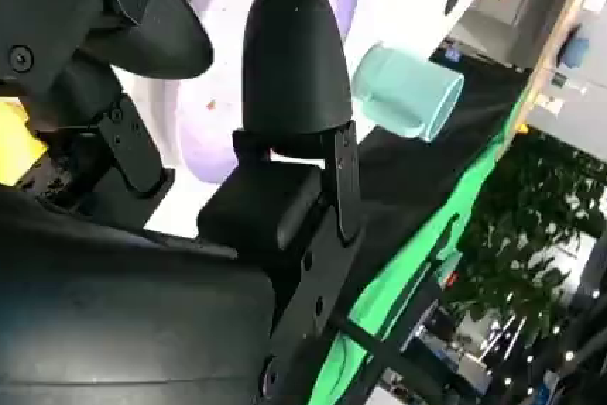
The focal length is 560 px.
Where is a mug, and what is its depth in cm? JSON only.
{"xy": [407, 93], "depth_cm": 56.1}
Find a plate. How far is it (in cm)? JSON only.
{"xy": [229, 20], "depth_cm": 33.2}
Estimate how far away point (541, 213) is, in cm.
398.0
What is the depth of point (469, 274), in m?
4.190
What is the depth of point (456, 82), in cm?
56.3
